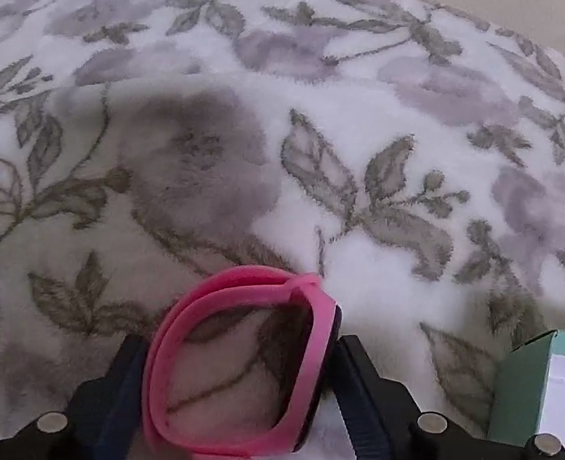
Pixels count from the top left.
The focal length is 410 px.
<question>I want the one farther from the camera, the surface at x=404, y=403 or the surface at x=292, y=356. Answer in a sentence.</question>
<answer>That would be the surface at x=292, y=356.</answer>
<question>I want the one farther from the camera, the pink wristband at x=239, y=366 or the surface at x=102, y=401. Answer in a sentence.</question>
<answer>That would be the pink wristband at x=239, y=366.</answer>
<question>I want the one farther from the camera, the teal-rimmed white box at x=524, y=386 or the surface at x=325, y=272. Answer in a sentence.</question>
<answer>That would be the surface at x=325, y=272.</answer>
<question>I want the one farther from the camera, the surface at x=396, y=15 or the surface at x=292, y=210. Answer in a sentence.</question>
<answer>That would be the surface at x=396, y=15.</answer>
